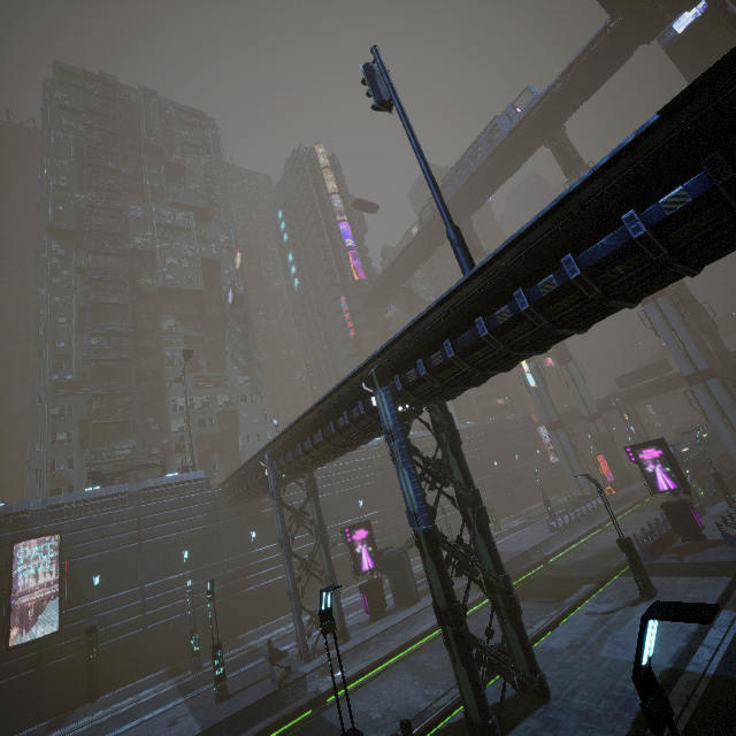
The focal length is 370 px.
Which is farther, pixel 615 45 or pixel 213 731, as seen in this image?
pixel 615 45

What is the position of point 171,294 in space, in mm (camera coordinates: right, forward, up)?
(-28605, 53688, 10654)

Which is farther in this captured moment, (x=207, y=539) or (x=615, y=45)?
(x=615, y=45)

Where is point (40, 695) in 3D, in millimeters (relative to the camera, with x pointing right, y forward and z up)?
(-21157, 23797, -21157)

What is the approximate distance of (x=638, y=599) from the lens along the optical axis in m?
16.8

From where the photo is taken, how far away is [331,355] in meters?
70.2

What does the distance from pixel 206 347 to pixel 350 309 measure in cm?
2594

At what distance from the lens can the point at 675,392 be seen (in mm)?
74562

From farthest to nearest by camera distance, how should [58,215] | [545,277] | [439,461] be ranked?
[58,215], [439,461], [545,277]

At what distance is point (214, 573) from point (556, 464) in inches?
2031

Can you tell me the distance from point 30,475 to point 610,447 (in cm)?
7142

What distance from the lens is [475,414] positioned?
77125mm

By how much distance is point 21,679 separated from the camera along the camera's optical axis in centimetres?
2352

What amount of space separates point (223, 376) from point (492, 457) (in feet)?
138

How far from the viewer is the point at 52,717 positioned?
78.1ft

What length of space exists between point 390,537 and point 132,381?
35.7 metres

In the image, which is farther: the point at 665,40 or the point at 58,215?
the point at 58,215

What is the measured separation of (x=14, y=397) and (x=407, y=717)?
273 feet

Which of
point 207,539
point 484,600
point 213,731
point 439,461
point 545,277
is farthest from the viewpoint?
point 207,539

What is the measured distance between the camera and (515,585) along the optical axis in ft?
86.1

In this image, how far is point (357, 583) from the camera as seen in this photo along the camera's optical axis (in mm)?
37188

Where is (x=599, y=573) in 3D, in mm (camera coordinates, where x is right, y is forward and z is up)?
(14060, 22328, -12455)

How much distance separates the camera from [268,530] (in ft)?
115
